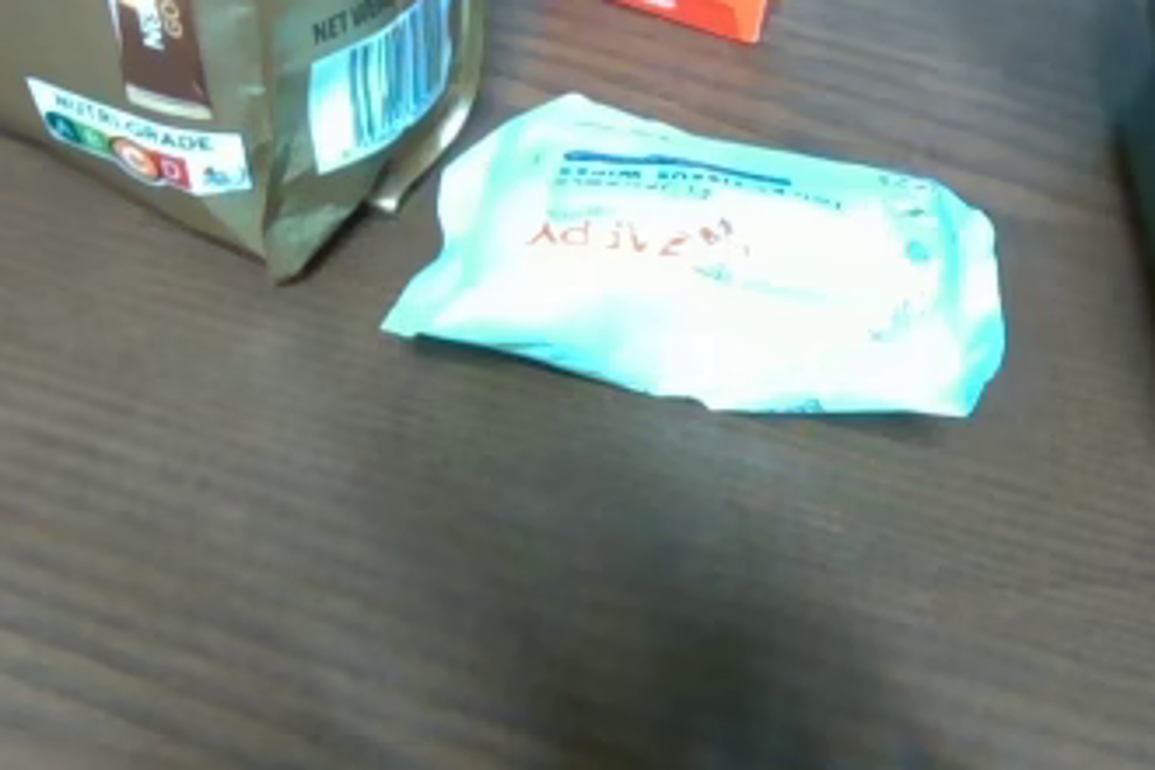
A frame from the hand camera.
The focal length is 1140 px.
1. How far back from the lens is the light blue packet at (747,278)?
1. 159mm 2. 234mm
2
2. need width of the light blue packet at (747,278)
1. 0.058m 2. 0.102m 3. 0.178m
1
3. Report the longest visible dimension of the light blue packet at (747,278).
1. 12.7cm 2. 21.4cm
1
